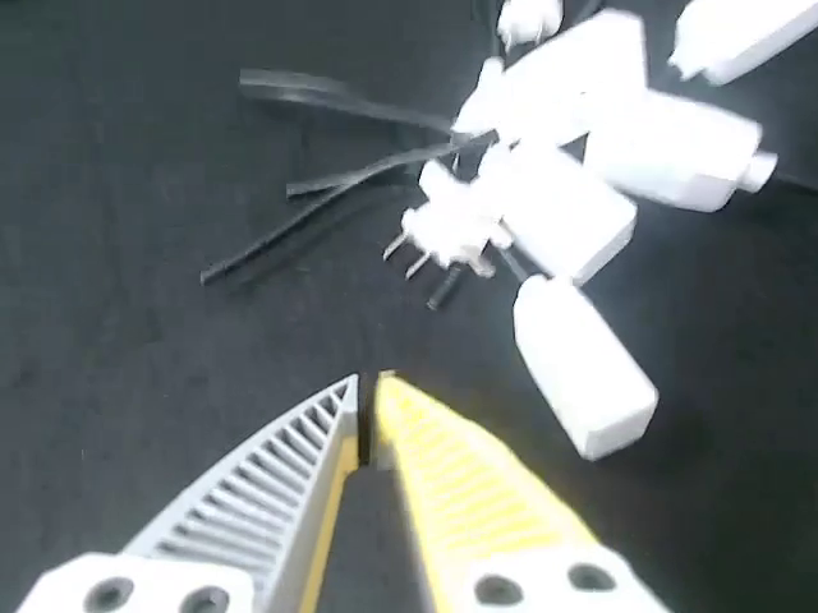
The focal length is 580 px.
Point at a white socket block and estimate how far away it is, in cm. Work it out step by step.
Pixel: (597, 390)
Edges: (528, 280), (631, 442)
Size in the image = √((631 - 528)² + (442 - 280)²) = 192 px
Real size ≈ 5.6 cm
Depth = focal length × real size / size in the image = 580 × 5.6 / 192 = 16.9 cm
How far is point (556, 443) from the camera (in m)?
0.185
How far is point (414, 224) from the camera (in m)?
0.217
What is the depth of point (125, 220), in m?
0.264
